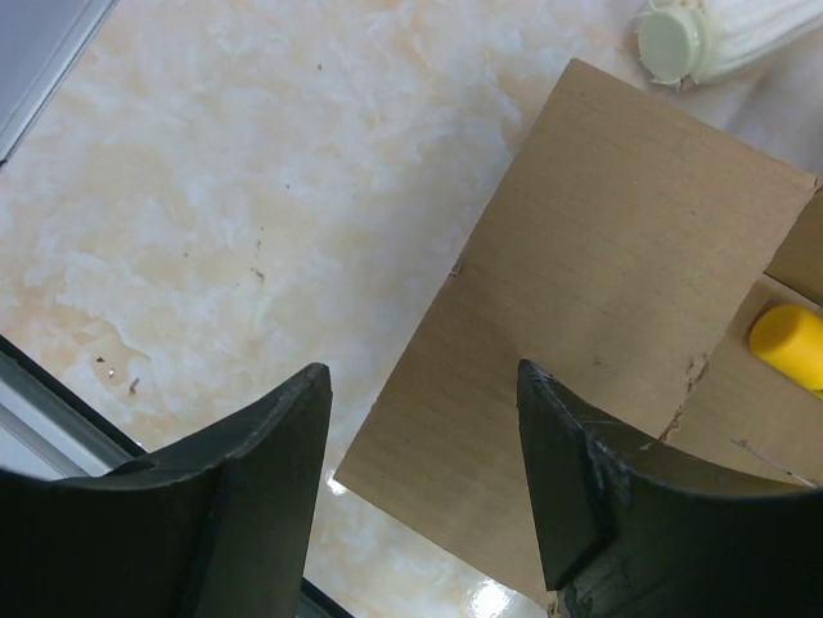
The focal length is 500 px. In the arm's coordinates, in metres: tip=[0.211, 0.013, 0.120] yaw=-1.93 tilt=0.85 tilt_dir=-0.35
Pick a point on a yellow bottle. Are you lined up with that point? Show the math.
Yellow bottle: at (787, 335)
Spot straight below the gripper: (422, 368)
Gap right in the picture ≈ 0.161 m
Gap up in the picture ≈ 0.005 m
Picture right, in the arm's axes = (cos(yaw), sin(yaw)) = (cos(-1.93), sin(-1.93)) = (-0.352, -0.936)
Picture up, in the arm's axes = (-sin(yaw), cos(yaw)) = (0.936, -0.352)
Move = gap right · picture right + gap up · picture up = 0.161 · (-0.352, -0.936) + 0.005 · (0.936, -0.352) = (-0.052, -0.152) m
Goal = tip + move = (0.211, 0.013) + (-0.052, -0.152) = (0.159, -0.139) m
Distance to move = √((-0.052)² + (-0.152)²) = 0.161 m
Lined up (within 0.02 m)? 0.161 ≥ 0.02, so no
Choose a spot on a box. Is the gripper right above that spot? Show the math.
Box: at (633, 228)
Spot straight below the gripper: (422, 368)
Gap right in the picture ≈ 0.067 m
Gap up in the picture ≈ 0.044 m
Picture right, in the arm's axes = (cos(yaw), sin(yaw)) = (cos(-1.93), sin(-1.93)) = (-0.352, -0.936)
Picture up, in the arm's axes = (-sin(yaw), cos(yaw)) = (0.936, -0.352)
Move = gap right · picture right + gap up · picture up = 0.067 · (-0.352, -0.936) + 0.044 · (0.936, -0.352) = (0.018, -0.078) m
Goal = tip + move = (0.211, 0.013) + (0.018, -0.078) = (0.229, -0.065) m
Distance to move = √(0.018² + (-0.078)²) = 0.080 m
Lined up (within 0.02 m)? 0.080 ≥ 0.02, so no
